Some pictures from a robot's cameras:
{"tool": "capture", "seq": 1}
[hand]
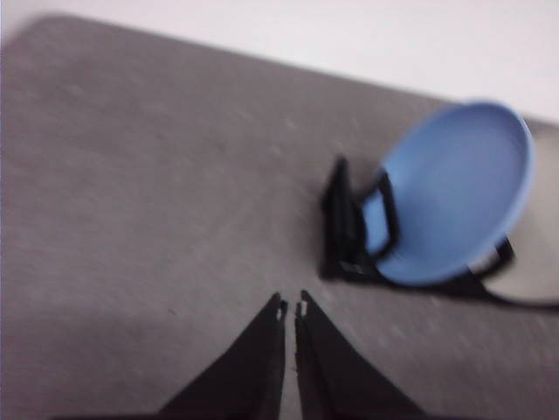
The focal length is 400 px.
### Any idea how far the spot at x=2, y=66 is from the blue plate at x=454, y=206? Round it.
61 cm

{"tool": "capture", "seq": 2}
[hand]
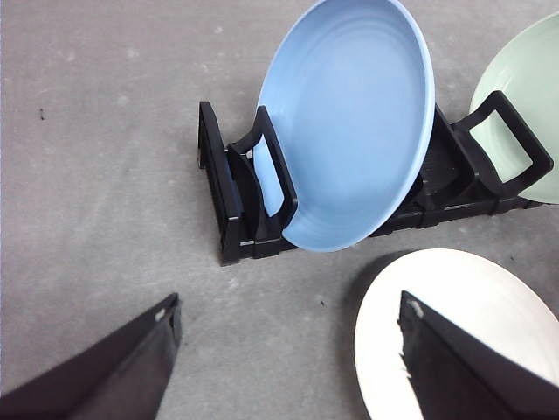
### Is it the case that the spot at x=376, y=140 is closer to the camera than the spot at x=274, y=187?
yes

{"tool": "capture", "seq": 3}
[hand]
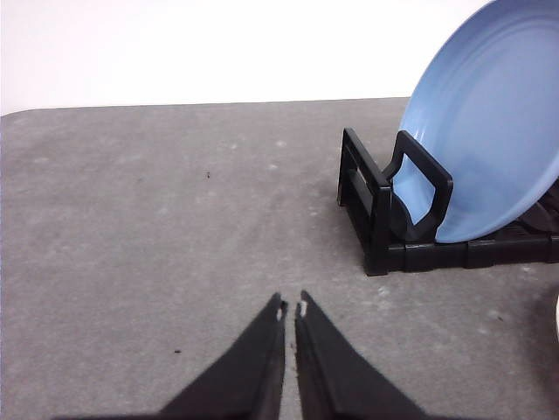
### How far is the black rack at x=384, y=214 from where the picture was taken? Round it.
29 cm

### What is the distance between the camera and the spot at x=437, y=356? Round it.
25 cm

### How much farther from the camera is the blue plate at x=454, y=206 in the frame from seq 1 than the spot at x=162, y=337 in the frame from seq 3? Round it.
13 cm

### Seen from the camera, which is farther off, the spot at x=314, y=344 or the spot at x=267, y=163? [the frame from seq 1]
the spot at x=267, y=163

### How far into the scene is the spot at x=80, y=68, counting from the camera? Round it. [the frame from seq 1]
58 cm

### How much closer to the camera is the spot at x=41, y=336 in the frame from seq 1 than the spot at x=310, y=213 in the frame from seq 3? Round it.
7 cm

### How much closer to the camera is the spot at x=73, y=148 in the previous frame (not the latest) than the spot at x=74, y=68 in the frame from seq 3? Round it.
28 cm

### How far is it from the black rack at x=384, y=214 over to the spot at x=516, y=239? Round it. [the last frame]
12 cm

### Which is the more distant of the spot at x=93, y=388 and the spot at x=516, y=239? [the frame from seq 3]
the spot at x=516, y=239

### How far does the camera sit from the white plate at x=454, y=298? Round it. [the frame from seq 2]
37 cm

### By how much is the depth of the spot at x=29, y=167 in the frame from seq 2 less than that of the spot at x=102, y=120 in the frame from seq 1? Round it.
15 cm

